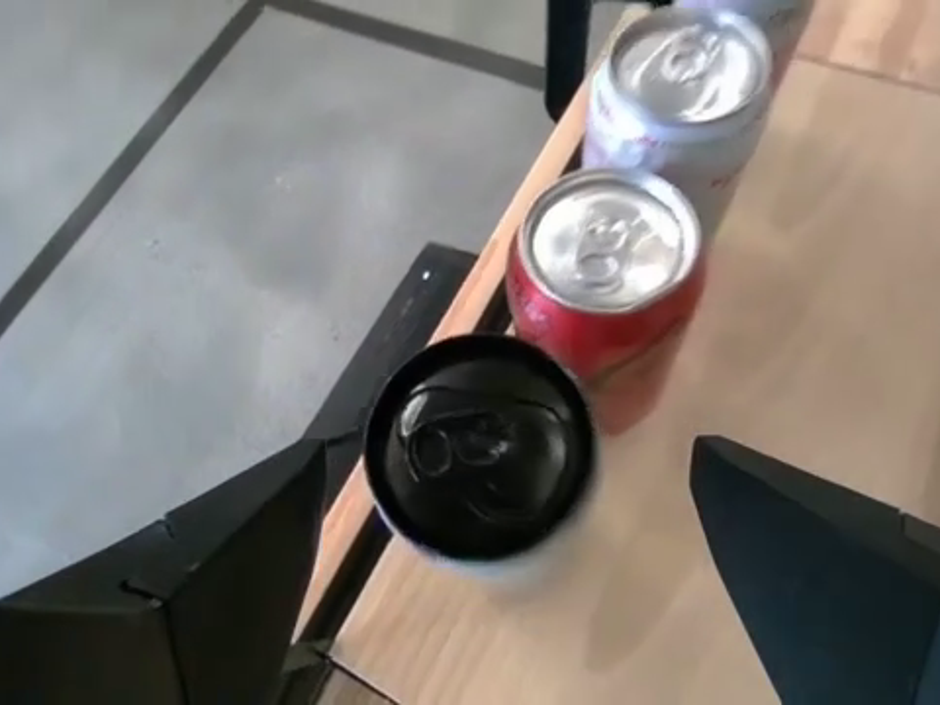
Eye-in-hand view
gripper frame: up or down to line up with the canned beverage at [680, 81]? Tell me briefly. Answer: Move the gripper up.
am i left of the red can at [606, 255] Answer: yes
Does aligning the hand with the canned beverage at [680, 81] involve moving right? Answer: yes
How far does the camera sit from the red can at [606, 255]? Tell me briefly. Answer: Roughly 7.7 inches from the viewpoint.
